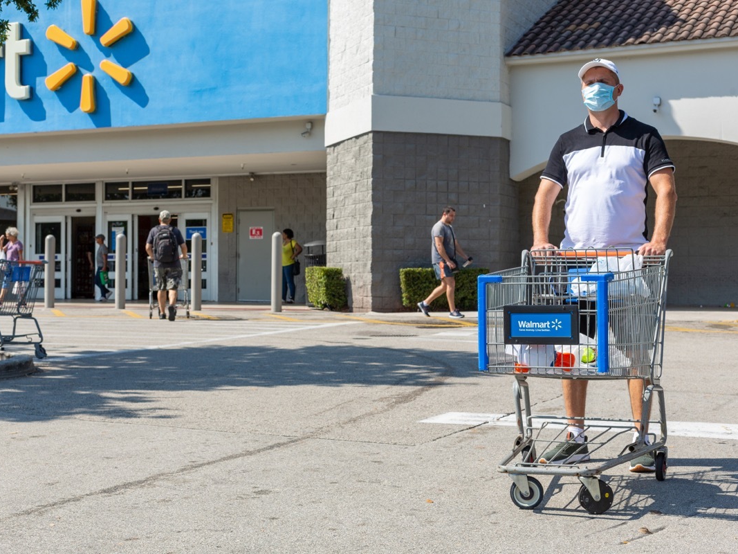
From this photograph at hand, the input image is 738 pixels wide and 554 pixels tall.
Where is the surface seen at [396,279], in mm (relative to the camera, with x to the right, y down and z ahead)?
(565, 50, 19356)

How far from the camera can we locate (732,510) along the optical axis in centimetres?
442

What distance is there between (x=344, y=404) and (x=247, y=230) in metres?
18.6

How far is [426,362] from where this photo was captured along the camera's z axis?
10629 mm

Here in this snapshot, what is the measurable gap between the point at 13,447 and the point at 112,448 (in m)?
0.64

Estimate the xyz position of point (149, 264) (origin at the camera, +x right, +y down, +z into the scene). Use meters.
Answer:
(-4.19, -0.24, 18.15)

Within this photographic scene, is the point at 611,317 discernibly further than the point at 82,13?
No

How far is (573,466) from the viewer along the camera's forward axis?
4393 millimetres

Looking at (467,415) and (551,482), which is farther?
(467,415)

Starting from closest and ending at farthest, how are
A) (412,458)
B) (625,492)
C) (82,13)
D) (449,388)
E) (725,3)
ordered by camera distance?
(625,492) < (412,458) < (449,388) < (725,3) < (82,13)

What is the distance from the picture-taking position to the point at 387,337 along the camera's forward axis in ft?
45.0

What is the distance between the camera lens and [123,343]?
1281 cm

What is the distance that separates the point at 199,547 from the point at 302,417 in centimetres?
320

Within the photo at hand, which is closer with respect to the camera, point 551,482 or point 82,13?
point 551,482

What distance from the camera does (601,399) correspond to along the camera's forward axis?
789 centimetres

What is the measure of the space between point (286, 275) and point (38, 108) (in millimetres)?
7488

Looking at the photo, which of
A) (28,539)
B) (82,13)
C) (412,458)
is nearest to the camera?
(28,539)

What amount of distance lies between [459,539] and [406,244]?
1543cm

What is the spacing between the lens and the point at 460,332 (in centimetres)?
1450

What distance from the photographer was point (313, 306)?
21.1m

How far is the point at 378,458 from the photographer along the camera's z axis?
18.6ft

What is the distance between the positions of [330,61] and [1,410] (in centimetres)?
1446

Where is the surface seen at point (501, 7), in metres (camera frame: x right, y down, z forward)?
(2.73, -5.55, 19.51)
